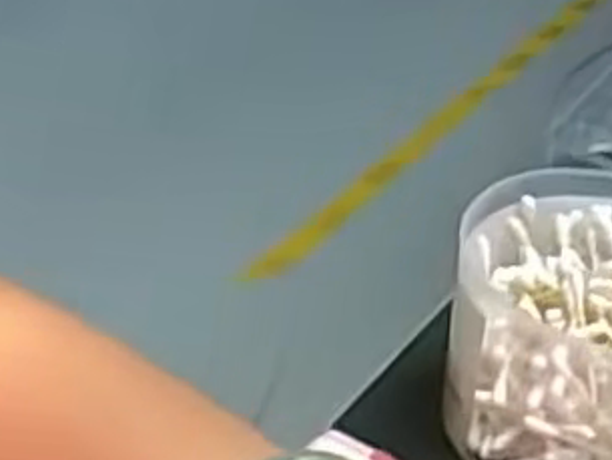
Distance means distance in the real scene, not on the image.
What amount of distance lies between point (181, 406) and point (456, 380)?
0.591ft

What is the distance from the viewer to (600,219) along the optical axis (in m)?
0.48

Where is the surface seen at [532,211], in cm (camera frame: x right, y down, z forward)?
(8.7, -0.7, 48.4)

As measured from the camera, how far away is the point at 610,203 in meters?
0.48

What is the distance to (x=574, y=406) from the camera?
0.44m

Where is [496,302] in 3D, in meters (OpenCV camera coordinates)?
(0.066, 0.025, 0.438)

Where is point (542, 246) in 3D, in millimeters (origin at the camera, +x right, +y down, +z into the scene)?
(91, 6, 489)

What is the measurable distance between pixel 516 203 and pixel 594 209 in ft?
0.10

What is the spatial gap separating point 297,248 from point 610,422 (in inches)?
48.98

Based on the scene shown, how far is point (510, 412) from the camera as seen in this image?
1.494ft

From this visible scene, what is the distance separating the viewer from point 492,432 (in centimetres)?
45.9

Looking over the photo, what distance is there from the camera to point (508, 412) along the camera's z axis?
455 mm

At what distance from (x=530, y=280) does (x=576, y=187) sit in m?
0.04

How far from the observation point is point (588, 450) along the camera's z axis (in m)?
0.43

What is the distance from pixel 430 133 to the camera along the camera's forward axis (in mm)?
1918

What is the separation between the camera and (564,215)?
48.5 cm
